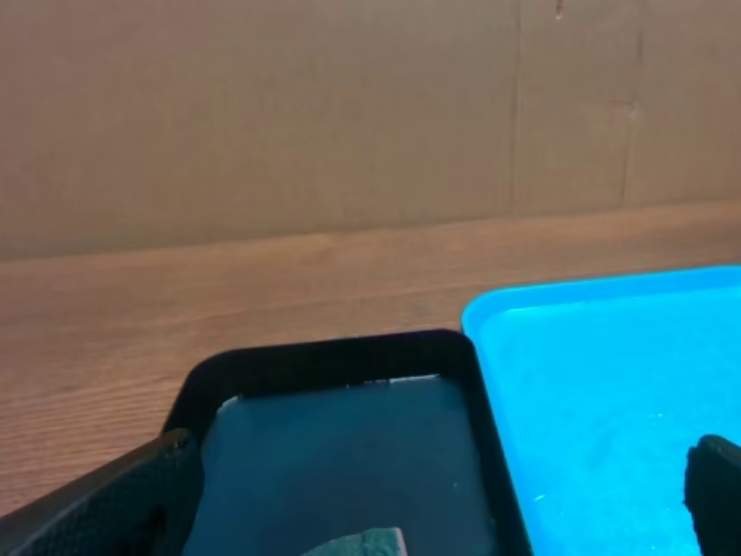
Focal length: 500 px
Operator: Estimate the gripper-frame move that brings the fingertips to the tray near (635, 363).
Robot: 141 mm to the right, 148 mm down, 237 mm forward
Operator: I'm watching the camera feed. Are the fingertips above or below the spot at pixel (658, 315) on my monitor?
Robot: below
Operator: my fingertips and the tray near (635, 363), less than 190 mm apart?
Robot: nope
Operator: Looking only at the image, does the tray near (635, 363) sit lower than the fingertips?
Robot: nope
